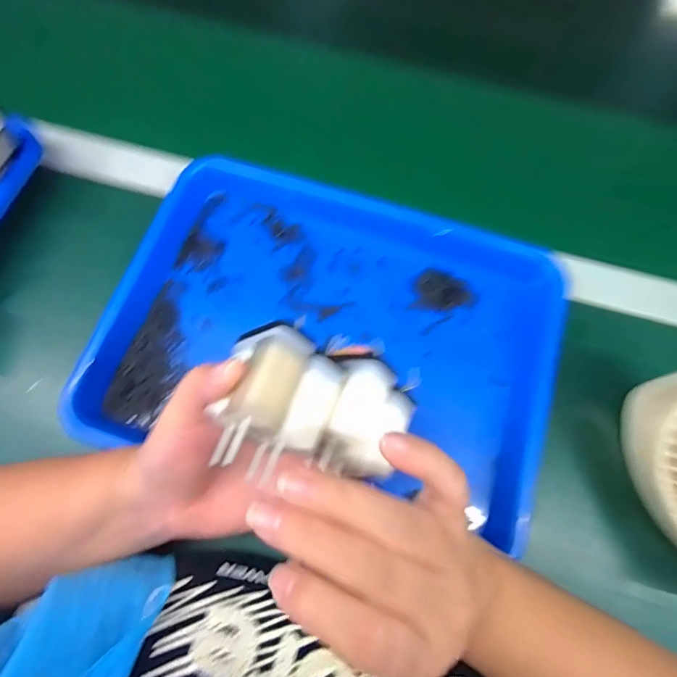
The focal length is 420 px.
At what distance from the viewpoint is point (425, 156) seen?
58.4 cm

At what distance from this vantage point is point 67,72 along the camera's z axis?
26.76 inches

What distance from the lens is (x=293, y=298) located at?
1.135 ft

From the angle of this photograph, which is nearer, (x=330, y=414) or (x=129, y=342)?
(x=330, y=414)

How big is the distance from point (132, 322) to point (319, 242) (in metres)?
0.166

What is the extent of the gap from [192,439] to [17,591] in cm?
12.9

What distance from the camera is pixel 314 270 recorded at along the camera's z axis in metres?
0.355

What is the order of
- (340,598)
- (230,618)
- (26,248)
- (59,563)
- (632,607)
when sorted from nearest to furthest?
1. (340,598)
2. (230,618)
3. (59,563)
4. (632,607)
5. (26,248)

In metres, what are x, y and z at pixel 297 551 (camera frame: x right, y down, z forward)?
(-0.014, 0.075, 0.146)

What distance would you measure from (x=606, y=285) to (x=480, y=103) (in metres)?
0.284

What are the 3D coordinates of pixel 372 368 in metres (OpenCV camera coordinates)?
(0.019, 0.016, 0.225)

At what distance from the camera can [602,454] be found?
33.4 centimetres

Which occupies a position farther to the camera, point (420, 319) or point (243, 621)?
point (420, 319)

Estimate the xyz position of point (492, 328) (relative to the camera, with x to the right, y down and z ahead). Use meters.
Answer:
(0.123, -0.008, 0.333)

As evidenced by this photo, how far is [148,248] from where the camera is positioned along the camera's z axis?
0.332 meters

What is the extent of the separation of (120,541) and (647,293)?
0.511 meters

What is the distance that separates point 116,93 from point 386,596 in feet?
2.963

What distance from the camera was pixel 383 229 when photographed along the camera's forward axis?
36.5 centimetres

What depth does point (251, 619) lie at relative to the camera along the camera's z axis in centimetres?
20.6

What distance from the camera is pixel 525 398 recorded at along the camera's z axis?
0.997 feet

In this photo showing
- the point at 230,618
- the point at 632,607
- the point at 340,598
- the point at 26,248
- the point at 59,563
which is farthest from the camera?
the point at 26,248

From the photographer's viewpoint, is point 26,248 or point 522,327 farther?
point 26,248

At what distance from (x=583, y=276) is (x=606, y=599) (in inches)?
13.02
